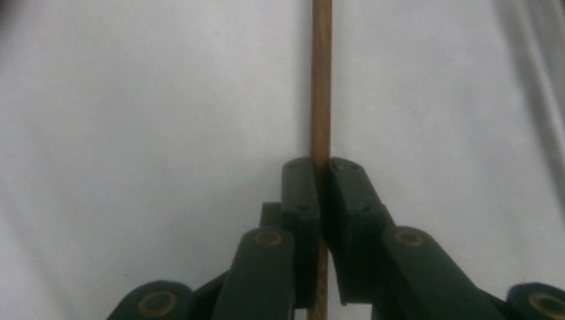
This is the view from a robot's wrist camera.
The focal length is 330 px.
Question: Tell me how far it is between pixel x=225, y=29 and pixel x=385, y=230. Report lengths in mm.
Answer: 80 millimeters

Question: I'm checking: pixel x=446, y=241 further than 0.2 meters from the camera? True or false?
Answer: false

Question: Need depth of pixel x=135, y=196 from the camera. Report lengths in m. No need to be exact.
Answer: 0.11 meters

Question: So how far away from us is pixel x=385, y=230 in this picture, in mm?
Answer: 67 millimeters

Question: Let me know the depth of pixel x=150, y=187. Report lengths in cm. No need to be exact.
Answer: 11 centimeters

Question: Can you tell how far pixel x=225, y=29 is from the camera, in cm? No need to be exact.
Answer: 11 centimeters

